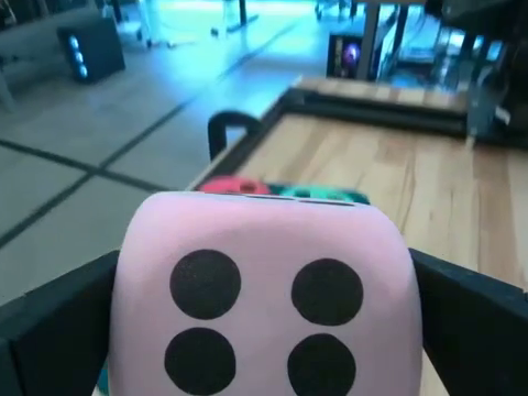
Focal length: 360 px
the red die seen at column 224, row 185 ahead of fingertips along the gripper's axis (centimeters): 26.6
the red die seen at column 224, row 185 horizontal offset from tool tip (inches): left 0.8
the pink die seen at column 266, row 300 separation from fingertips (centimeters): 2.7
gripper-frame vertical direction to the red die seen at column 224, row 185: down
